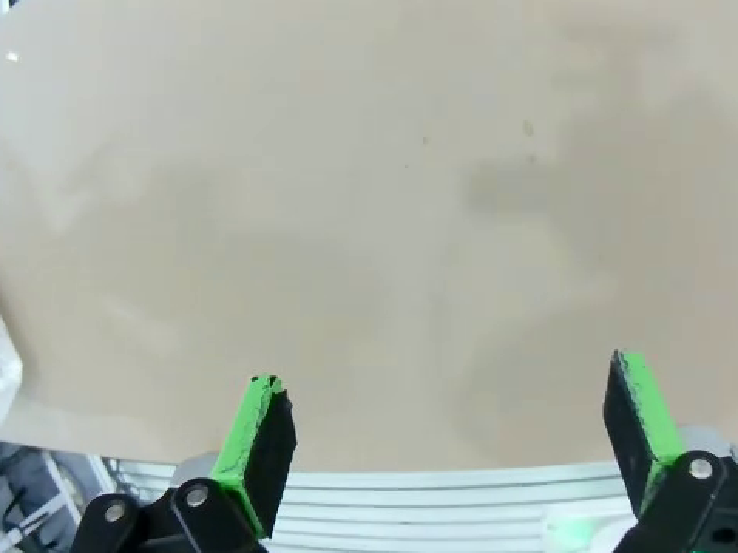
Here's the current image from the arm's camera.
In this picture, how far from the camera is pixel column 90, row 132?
530mm.
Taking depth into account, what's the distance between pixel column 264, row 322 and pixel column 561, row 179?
281mm.
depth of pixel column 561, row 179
382mm.
